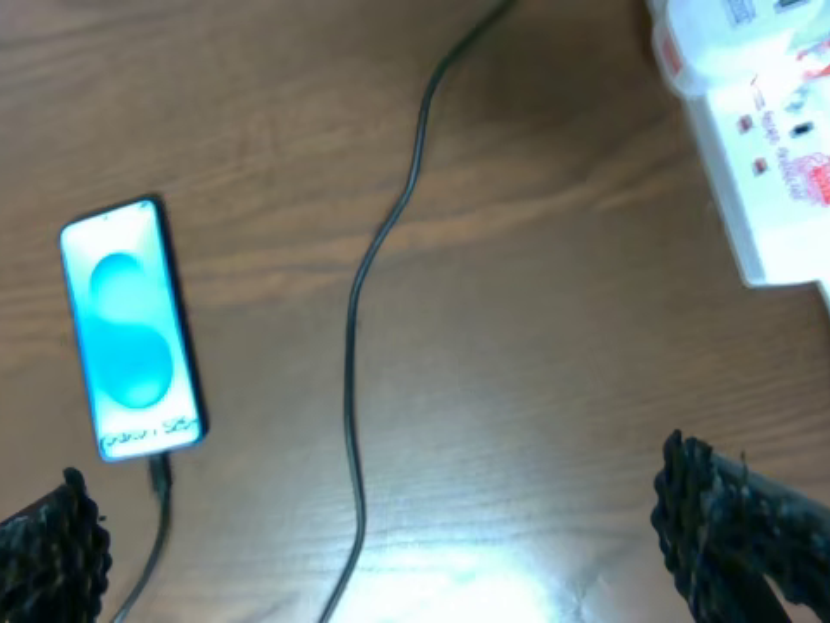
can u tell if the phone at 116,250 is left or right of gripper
Left.
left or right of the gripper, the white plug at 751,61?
Right.
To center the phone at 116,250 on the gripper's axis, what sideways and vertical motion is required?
Left 158 millimetres; down 44 millimetres.
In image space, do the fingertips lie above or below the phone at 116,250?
Below.
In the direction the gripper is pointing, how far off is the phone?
270 millimetres.
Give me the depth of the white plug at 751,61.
249 millimetres.
